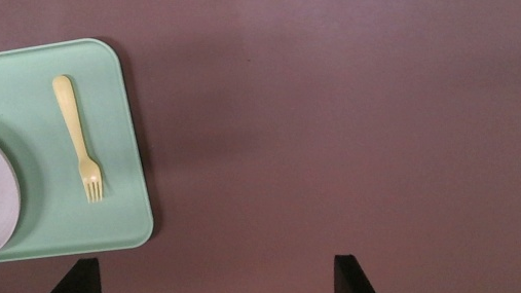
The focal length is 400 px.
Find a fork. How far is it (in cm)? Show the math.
Location: (89, 171)
Endpoints: (60, 75), (98, 201)
Size in the image = sqrt((98 - 60)^2 + (201 - 75)^2) = 132 px
True size: about 16.2 cm
Depth = focal length * true size / size in the image = 400 * 16.2 / 132 = 49.1 cm
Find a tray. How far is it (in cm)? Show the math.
Location: (0, 94)
Endpoints: (14, 50), (47, 256)
Size in the image = sqrt((47 - 14)^2 + (256 - 50)^2) = 209 px
True size: about 26.9 cm
Depth = focal length * true size / size in the image = 400 * 26.9 / 209 = 51.5 cm
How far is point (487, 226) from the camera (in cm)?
48.9
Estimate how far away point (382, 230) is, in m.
0.497
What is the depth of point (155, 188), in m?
0.499
